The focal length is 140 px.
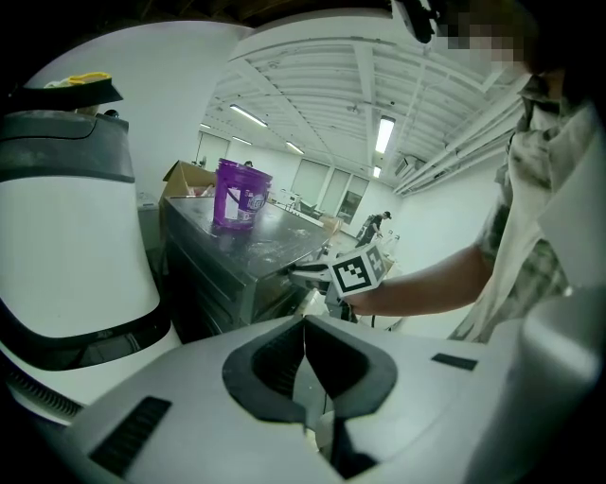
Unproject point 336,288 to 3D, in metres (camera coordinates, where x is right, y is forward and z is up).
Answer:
(0.059, 0.238, -0.079)

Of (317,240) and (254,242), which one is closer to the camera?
(254,242)

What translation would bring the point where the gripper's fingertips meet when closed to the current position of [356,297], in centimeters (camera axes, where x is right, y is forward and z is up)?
(8.7, 12.6, -4.2)

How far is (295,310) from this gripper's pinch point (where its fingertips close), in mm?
390

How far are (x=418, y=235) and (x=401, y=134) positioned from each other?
76.64 inches

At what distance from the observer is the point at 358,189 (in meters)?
4.933

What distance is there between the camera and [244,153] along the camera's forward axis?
5.405 metres

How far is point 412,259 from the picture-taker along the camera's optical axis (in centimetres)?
231.3

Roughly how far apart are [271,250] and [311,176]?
18.370 feet

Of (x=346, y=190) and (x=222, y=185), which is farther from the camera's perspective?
(x=346, y=190)

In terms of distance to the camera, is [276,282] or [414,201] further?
[414,201]

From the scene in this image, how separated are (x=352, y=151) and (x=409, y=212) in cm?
244.7

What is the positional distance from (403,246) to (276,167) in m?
5.333

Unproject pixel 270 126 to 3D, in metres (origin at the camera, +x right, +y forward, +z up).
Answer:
(-1.065, 3.844, 3.873)

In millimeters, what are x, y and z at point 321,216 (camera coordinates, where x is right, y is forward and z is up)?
(692, 5210, 997)

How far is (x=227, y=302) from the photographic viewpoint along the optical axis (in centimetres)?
31.7

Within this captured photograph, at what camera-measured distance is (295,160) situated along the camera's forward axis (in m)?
5.177

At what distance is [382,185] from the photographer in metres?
4.609

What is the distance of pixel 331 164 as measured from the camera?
4.969 m

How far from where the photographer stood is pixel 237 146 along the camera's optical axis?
17.358ft

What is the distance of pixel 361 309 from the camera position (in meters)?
0.246

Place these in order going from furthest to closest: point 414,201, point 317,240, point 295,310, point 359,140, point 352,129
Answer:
point 414,201 > point 359,140 > point 352,129 > point 317,240 > point 295,310

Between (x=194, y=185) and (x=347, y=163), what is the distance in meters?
5.016

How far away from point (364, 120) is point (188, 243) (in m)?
3.260

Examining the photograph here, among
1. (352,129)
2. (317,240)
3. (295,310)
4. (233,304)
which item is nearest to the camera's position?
(233,304)

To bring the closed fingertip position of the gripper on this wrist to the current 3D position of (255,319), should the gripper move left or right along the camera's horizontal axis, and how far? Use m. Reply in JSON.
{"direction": "left", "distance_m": 0.123}

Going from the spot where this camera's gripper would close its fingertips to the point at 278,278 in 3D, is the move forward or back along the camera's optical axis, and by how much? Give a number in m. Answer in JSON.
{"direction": "forward", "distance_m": 0.209}
